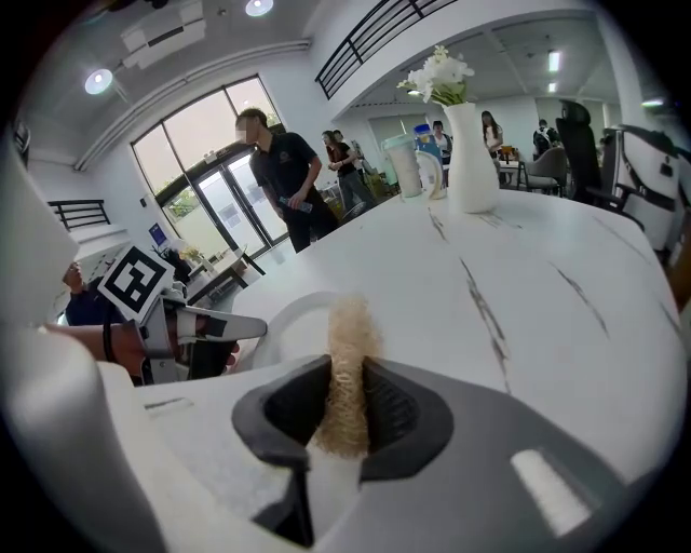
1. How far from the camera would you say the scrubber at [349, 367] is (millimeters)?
It's roughly 86 mm from the lens.
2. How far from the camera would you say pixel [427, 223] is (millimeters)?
It's roughly 302 mm from the lens.
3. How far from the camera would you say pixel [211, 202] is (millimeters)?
It's roughly 2955 mm from the lens.
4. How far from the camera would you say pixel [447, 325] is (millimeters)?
It's roughly 133 mm from the lens.
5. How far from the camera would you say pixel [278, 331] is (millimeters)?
It's roughly 207 mm from the lens.
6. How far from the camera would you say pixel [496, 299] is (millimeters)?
It's roughly 127 mm from the lens.
